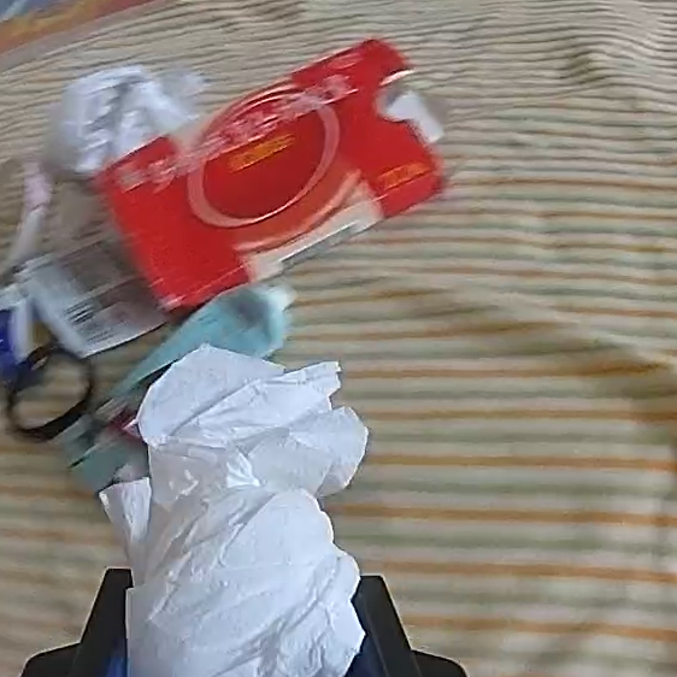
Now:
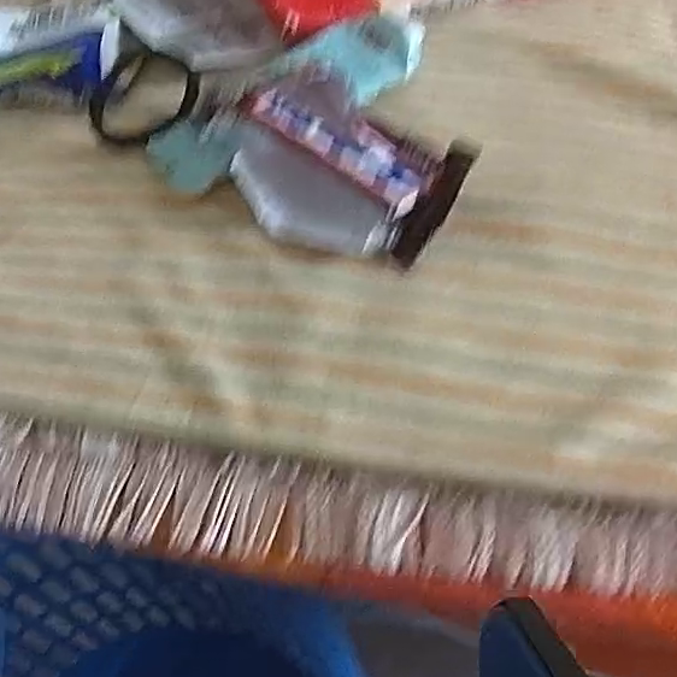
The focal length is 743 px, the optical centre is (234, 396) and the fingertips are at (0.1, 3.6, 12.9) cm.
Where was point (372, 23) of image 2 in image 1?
[242, 296]
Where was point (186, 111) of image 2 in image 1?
[85, 405]
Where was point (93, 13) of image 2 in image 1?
[4, 292]
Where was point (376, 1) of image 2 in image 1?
[246, 268]
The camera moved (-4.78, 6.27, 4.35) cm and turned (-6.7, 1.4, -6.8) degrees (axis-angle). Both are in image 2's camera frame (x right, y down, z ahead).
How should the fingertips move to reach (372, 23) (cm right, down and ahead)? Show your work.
Match in image 1: (242, 296)
Lens distortion: too large to triangulate
Estimated depth ≈ 24.4 cm
Right of the camera ≈ 5.1 cm
Down from the camera ≈ -13.7 cm
From the fingertips = (right, down, depth) - fingertips = (5.1, -13.7, 24.4) - (0.1, 3.6, 12.9) = (5.0, -17.3, 11.5) cm
Between the fingers? no
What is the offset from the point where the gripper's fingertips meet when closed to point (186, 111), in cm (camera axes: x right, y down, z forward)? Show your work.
Match in image 1: (85, 405)
Lens distortion: too large to triangulate
Estimated depth ≈ 25.4 cm
Right of the camera ≈ -1.7 cm
Down from the camera ≈ -10.3 cm
From the fingertips = (right, down, depth) - fingertips = (-1.7, -10.3, 25.4) - (0.1, 3.6, 12.9) = (-1.8, -13.9, 12.5) cm
Between the fingers? no
